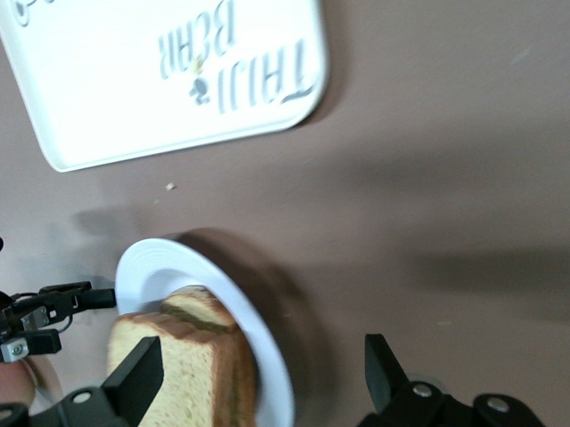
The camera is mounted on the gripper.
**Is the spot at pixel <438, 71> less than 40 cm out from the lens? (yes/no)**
Yes

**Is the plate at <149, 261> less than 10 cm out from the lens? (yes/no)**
No

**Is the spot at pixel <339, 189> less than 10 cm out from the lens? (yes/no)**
No

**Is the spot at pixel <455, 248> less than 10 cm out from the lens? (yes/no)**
No

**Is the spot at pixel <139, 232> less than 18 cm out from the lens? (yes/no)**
No

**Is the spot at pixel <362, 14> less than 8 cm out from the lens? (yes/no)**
No

